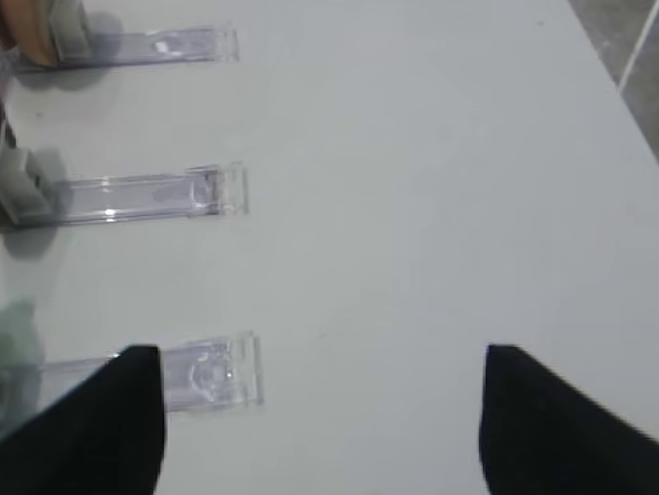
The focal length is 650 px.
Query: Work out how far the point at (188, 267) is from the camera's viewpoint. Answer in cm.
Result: 38.1
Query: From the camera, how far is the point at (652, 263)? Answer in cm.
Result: 39.0
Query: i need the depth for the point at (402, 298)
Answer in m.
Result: 0.372
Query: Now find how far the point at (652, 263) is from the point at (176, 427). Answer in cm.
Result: 28.7
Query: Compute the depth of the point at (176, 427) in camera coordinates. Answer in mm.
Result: 324
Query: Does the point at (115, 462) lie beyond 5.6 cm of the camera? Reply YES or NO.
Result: YES.
